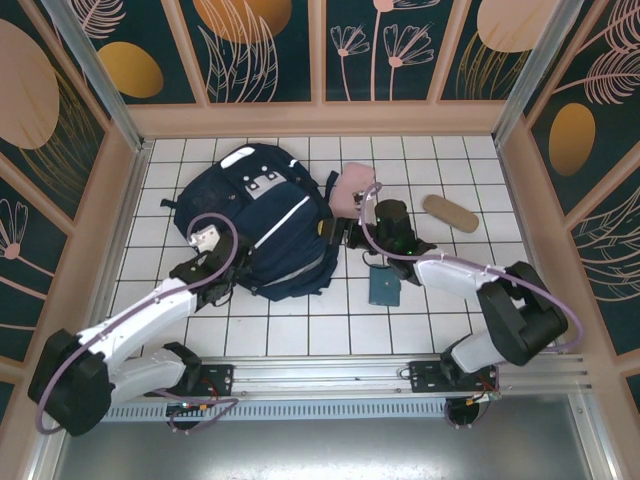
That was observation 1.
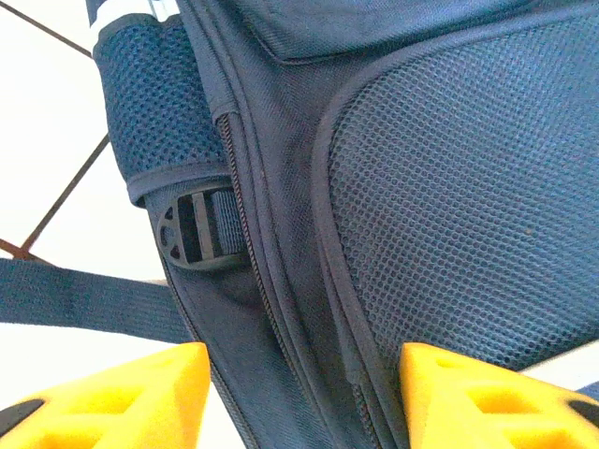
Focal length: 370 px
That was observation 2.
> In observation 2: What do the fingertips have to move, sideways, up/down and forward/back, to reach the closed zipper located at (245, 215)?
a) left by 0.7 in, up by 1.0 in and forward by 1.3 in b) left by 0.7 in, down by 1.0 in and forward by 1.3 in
a
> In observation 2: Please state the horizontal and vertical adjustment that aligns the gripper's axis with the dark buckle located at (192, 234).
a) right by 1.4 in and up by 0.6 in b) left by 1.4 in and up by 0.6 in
b
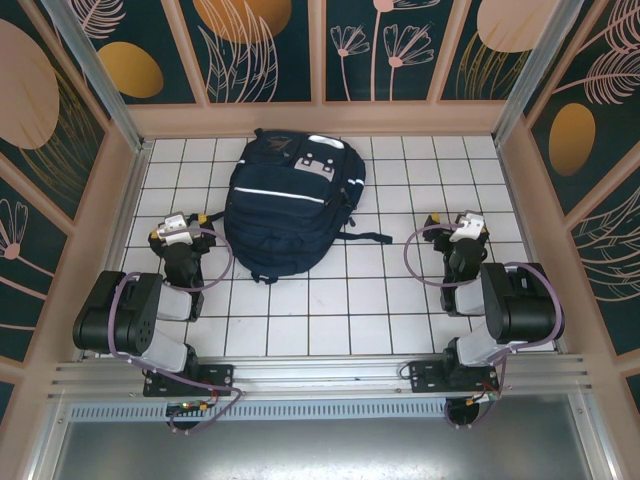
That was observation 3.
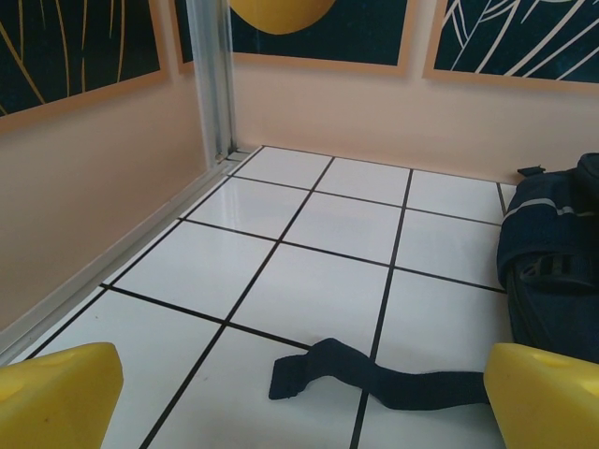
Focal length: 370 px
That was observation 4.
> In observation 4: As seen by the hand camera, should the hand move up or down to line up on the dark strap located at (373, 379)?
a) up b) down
b
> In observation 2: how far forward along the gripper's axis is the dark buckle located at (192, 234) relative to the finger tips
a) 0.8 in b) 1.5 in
b
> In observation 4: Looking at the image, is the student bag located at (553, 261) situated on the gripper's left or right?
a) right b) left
a
